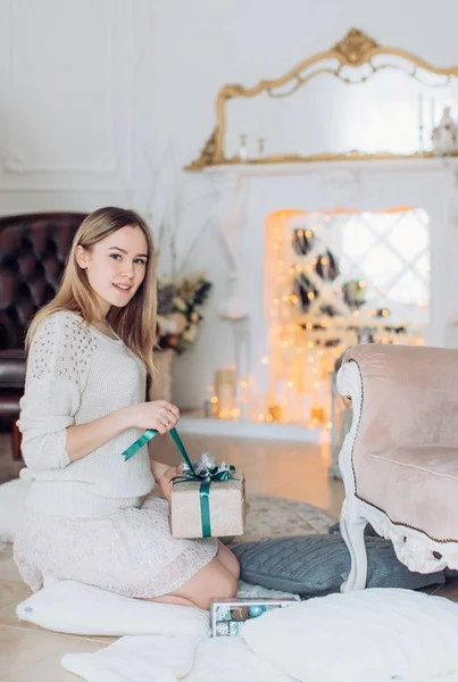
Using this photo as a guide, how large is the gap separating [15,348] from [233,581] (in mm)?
2268

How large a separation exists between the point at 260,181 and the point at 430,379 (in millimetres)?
2857

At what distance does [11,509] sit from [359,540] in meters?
1.23

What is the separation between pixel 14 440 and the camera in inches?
158

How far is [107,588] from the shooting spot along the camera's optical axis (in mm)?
2262

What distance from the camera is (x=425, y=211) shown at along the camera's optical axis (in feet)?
16.3

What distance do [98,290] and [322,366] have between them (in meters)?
3.06

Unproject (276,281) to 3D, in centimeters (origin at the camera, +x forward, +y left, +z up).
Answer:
(536, -25, 32)

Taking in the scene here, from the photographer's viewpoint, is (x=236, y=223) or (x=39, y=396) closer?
(x=39, y=396)

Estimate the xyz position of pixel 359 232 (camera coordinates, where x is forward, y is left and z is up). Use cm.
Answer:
(523, -68, 56)

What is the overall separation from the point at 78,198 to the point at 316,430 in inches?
73.3

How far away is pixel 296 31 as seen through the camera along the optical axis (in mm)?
5141

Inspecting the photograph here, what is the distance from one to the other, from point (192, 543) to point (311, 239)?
320 cm

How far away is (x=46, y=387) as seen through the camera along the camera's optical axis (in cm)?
223

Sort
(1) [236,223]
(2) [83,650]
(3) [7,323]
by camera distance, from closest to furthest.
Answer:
(2) [83,650] → (3) [7,323] → (1) [236,223]

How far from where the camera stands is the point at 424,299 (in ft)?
16.7

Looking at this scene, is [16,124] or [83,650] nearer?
[83,650]

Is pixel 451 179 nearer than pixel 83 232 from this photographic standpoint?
No

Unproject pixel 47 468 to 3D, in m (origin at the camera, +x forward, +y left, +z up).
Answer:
(2.28, 0.41, -0.29)

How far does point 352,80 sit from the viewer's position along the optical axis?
16.4ft

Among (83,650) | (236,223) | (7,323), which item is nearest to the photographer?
(83,650)

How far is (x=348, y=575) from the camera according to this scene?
250cm

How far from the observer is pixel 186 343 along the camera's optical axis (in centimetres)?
550
